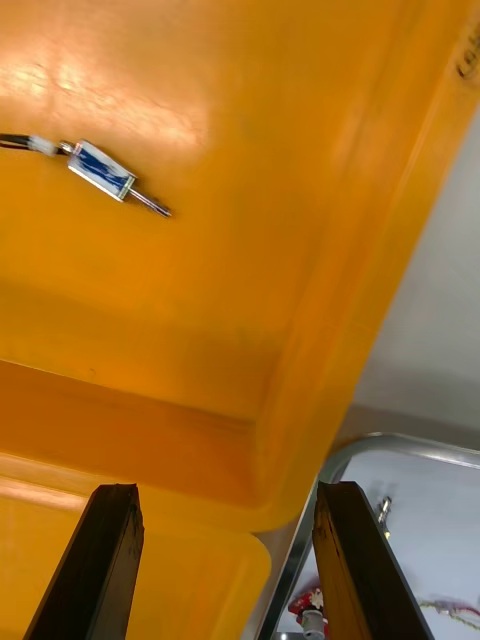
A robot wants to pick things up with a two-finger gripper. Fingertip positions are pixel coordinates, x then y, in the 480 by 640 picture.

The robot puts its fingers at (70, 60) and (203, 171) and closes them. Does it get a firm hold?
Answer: No

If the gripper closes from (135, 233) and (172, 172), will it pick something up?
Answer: No

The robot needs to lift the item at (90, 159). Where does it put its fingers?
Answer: [[89, 201], [126, 138]]

